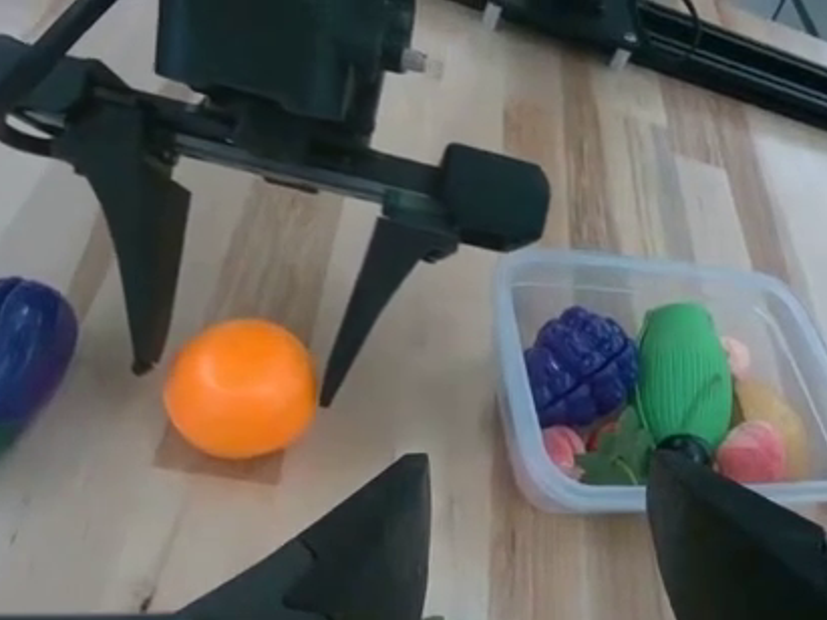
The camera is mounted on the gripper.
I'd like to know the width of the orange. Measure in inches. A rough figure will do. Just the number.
2
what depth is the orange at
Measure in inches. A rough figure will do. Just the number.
9
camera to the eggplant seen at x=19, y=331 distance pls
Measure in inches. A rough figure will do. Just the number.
9
